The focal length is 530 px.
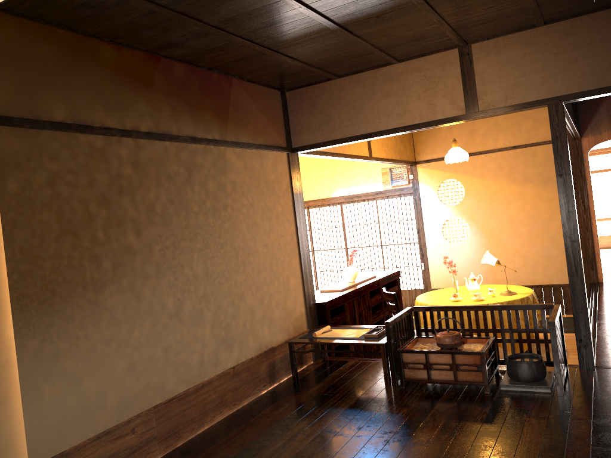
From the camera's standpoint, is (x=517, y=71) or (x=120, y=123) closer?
(x=120, y=123)

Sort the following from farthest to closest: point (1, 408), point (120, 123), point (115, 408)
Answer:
1. point (120, 123)
2. point (115, 408)
3. point (1, 408)

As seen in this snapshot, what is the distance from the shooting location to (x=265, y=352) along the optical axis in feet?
14.3

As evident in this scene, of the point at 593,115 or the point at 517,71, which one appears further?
the point at 593,115

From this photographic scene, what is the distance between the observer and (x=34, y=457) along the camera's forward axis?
2.60 m

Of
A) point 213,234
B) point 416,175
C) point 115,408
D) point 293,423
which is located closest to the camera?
point 115,408

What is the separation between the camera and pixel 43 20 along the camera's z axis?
289 centimetres

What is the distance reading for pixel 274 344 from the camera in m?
4.50

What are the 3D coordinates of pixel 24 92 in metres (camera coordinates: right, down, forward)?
(-1.47, -0.63, 2.76)

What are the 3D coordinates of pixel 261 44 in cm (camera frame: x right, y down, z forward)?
(-31, -118, 369)

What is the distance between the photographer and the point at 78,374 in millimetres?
2860

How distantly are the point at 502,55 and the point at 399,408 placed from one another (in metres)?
2.77

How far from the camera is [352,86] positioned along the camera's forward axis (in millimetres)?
4761

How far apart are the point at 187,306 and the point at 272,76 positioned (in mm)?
2095

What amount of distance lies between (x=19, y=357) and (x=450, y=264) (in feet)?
15.9

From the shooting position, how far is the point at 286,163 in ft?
16.4

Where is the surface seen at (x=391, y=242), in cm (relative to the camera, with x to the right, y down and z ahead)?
(173, 58, 1068)

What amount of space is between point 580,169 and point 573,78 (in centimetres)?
393

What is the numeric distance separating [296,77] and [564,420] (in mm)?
3293

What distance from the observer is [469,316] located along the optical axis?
4313mm

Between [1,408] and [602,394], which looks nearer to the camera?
[1,408]

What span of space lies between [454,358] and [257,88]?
277 centimetres

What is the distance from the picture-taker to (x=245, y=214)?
4343mm
